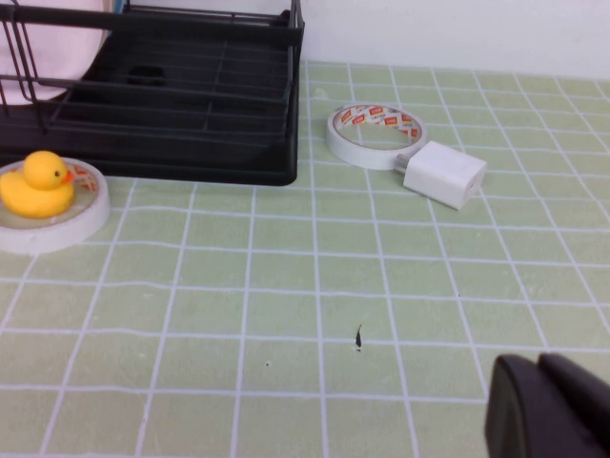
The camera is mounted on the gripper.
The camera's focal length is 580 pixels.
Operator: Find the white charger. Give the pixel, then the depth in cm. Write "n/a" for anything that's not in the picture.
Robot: (445, 174), 47.2 cm
